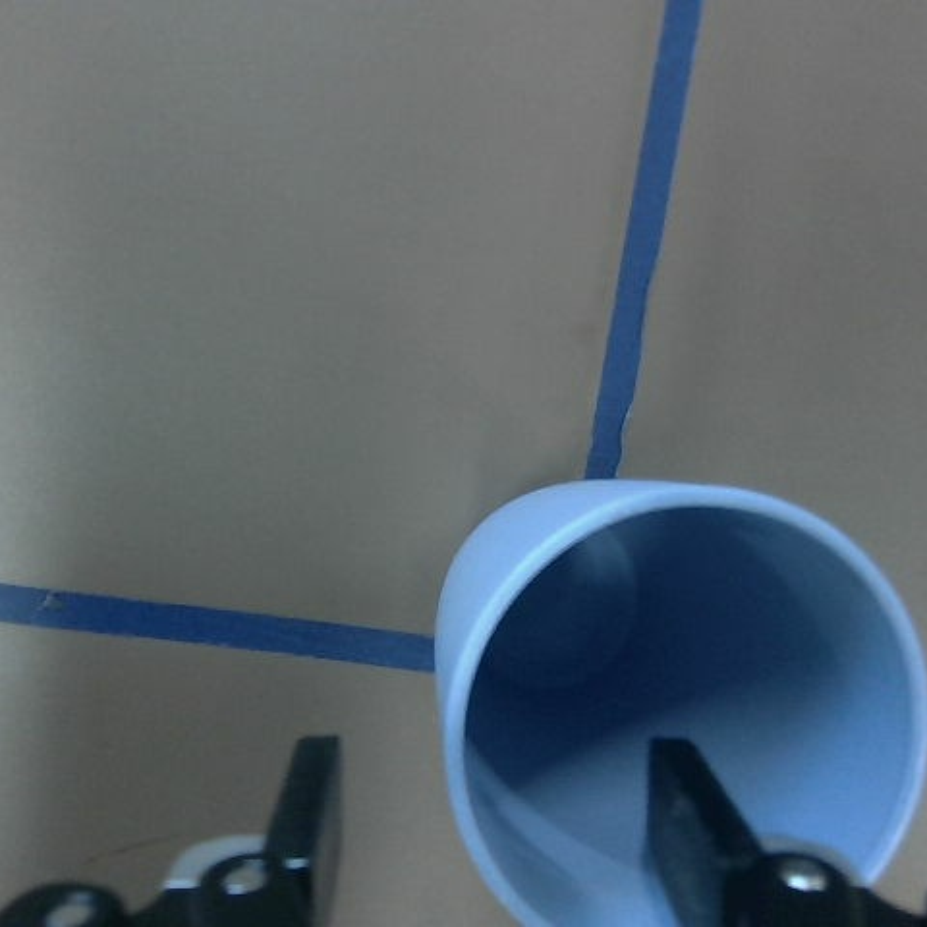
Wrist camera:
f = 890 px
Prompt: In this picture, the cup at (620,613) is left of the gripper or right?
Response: right

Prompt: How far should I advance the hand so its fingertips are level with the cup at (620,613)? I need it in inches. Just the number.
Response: 3.4

